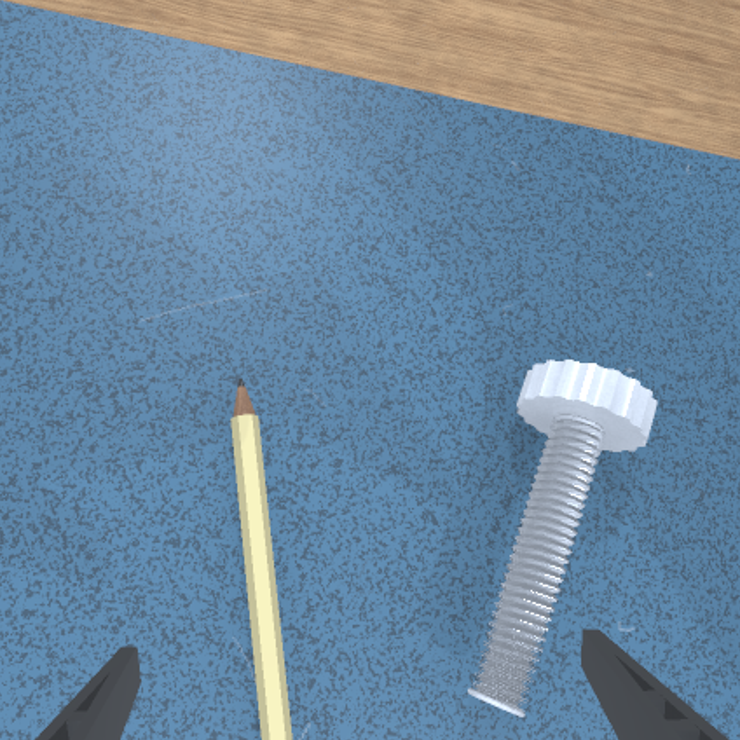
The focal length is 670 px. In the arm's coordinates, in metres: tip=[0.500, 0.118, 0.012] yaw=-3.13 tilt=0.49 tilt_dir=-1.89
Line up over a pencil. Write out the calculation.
Pencil: at (262, 604)
Going straight down, the gripper lands at: (334, 639)
Offset right in the image ≈ -0.022 m
Offset up in the image ≈ 0.011 m
Image right, in the arm's axes = (cos(yaw), sin(yaw)) = (cos(-3.13), sin(-3.13)) = (-1.000, -0.012)
Image up, in the arm's axes = (-sin(yaw), cos(yaw)) = (0.012, -1.000)
Move = offset right * image right + offset up * image up = -0.022 * (-1.000, -0.012) + 0.011 * (0.012, -1.000) = (0.022, -0.011) m
New position = tip + move = (0.500, 0.118) + (0.022, -0.011) = (0.522, 0.107) m
Distance to move = sqrt(0.022^2 + (-0.011)^2) = 0.025 m
Lined up before the move (within 0.02 m)? 0.025 >= 0.02, so no
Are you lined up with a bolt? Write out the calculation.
Bolt: at (555, 505)
Going straight down, the gripper lands at: (334, 639)
Offset right in the image ≈ 0.060 m
Offset up in the image ≈ 0.035 m
Image right, in the arm's axes = (cos(yaw), sin(yaw)) = (cos(-3.13), sin(-3.13)) = (-1.000, -0.012)
Image up, in the arm's axes = (-sin(yaw), cos(yaw)) = (0.012, -1.000)
Move = offset right * image right + offset up * image up = 0.060 * (-1.000, -0.012) + 0.035 * (0.012, -1.000) = (-0.060, -0.036) m
New position = tip + move = (0.500, 0.118) + (-0.060, -0.036) = (0.440, 0.082) m
Distance to move = sqrt((-0.060)^2 + (-0.036)^2) = 0.070 m
Lined up (within 0.02 m)? 0.070 >= 0.02, so no
